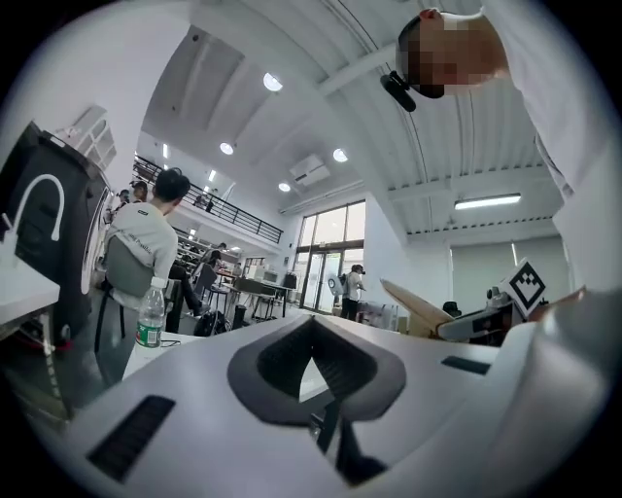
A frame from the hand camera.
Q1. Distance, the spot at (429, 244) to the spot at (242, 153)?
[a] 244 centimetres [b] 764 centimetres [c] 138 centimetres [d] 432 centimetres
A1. [b]

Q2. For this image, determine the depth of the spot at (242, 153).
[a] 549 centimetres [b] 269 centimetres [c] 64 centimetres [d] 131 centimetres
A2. [a]

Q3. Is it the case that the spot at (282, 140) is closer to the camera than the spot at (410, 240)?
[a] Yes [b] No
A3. [b]

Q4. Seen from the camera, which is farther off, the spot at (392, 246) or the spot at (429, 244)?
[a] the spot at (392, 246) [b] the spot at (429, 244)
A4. [a]

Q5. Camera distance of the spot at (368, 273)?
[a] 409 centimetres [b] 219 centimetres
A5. [a]

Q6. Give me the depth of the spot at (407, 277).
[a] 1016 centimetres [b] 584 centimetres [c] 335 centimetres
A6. [c]

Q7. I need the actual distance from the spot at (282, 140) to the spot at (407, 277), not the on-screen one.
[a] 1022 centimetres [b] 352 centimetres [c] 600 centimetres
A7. [c]

